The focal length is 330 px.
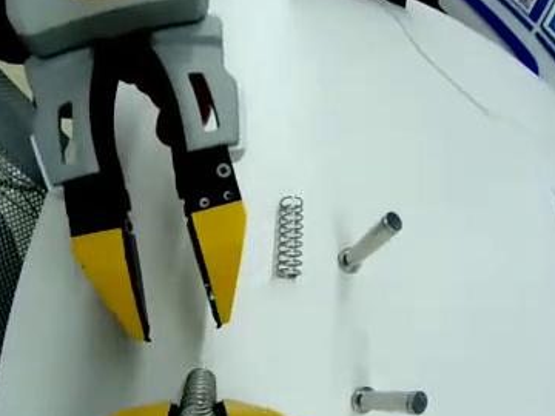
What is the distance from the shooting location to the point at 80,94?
0.106 meters

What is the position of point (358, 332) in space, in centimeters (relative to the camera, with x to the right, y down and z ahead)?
(5.4, 7.5, 19.0)

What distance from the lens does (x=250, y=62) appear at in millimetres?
299

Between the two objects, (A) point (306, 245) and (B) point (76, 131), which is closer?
(B) point (76, 131)

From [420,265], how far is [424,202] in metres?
0.059

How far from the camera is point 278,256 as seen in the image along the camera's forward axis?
0.201m

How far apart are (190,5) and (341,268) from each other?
0.565 feet

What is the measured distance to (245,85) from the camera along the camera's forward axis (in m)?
0.278

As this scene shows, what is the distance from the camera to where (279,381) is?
16.5 centimetres

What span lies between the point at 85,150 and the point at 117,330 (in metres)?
0.108

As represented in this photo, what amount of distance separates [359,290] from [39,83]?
0.692 ft

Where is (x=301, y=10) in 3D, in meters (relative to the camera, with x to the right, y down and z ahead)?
(0.049, -0.274, 0.393)

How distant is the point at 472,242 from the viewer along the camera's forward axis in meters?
0.253

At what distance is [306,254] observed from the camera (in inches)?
8.18

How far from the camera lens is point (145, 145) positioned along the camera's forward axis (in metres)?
0.224

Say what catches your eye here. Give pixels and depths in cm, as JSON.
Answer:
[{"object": "small steel spring", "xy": [198, 402], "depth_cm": 10.7}, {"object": "pins", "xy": [369, 244], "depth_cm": 18.0}]

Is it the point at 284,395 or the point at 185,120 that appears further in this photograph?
the point at 284,395

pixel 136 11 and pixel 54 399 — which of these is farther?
pixel 54 399
